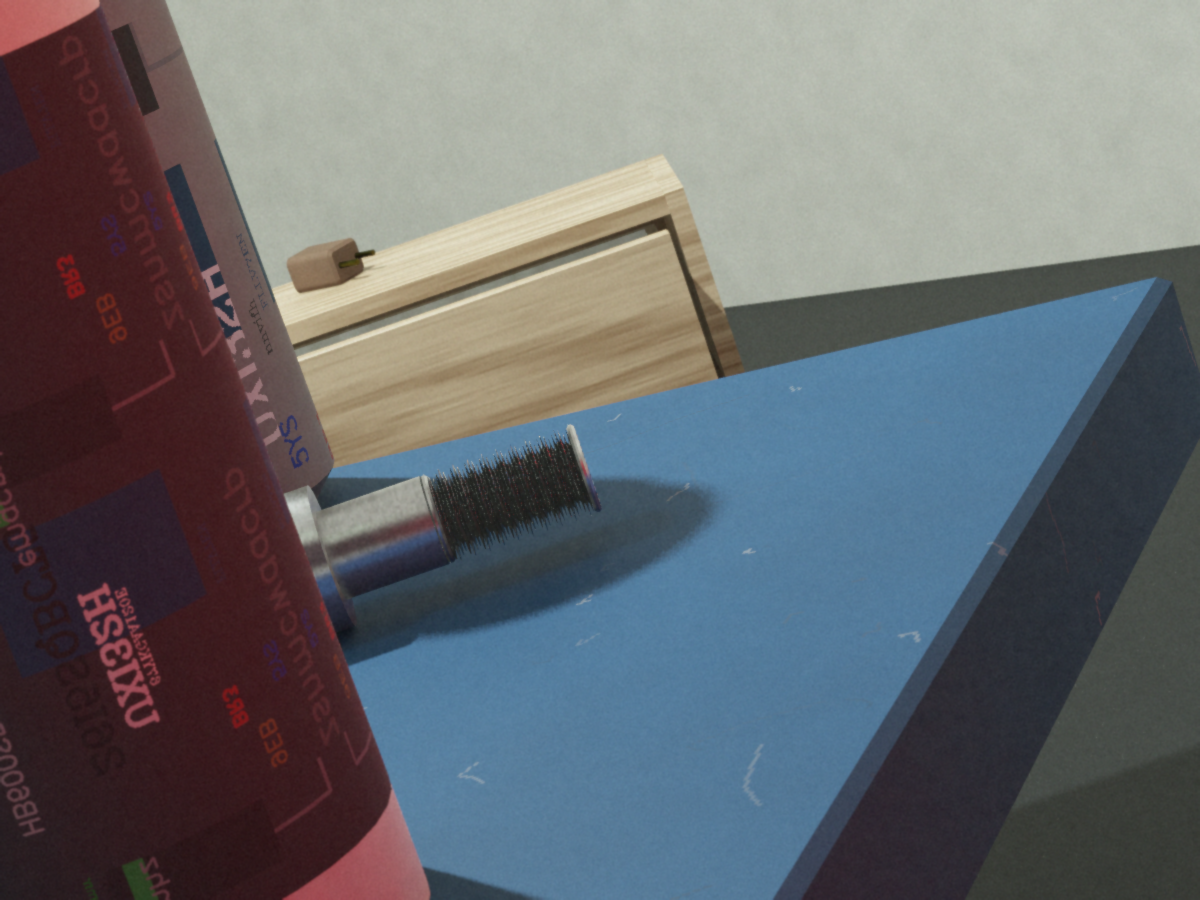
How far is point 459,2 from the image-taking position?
16.892ft

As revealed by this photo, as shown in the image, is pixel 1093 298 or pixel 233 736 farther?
pixel 1093 298

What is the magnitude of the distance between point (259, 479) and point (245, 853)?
0.046 meters

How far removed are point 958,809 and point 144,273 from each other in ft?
0.442

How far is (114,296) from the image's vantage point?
391 millimetres

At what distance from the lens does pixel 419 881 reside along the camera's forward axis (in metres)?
0.428

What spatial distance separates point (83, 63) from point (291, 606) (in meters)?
0.070

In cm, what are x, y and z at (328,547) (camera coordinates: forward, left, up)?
(55.4, 4.5, -1.6)

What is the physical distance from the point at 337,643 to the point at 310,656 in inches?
0.48

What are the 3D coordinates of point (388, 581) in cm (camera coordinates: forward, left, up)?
(55.9, 3.5, -2.2)

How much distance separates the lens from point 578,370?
218.6 cm

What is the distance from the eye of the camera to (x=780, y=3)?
475.5 centimetres

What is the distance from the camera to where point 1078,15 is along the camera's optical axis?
444.7 cm

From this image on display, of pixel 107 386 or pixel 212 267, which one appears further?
pixel 212 267

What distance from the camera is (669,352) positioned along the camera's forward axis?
2.188m

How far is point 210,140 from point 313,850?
25.5 centimetres

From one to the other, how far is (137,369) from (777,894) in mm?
97

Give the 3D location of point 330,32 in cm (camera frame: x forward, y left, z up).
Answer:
(535.4, 42.8, 66.3)

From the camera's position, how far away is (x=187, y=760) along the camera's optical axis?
15.59 inches

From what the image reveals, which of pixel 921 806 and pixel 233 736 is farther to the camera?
pixel 921 806

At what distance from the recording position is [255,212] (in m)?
5.641

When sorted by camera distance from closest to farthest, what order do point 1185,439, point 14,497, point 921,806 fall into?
point 14,497 → point 921,806 → point 1185,439

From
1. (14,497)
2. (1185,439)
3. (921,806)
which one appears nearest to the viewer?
(14,497)
